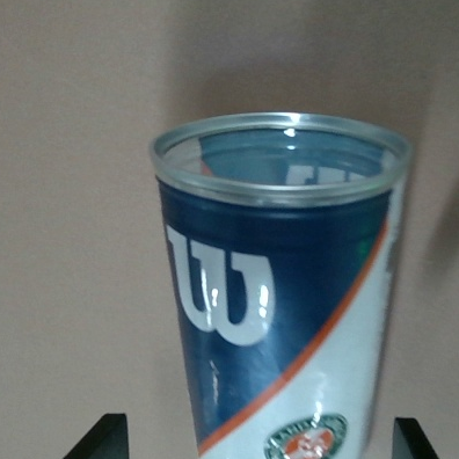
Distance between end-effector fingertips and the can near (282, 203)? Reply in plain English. The distance separating the can near (282, 203) from the fingertips is 0.099 metres.
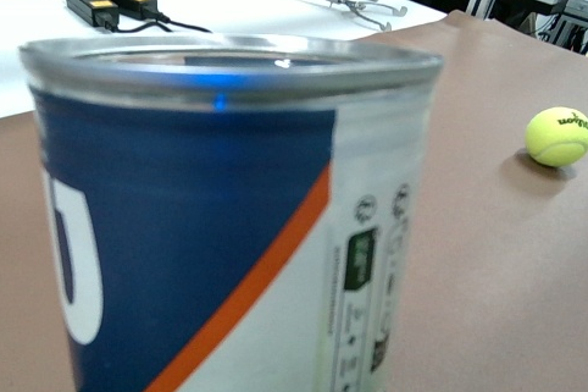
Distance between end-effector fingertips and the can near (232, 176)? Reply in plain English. The distance separating the can near (232, 176) from the fingertips is 0.117 metres.
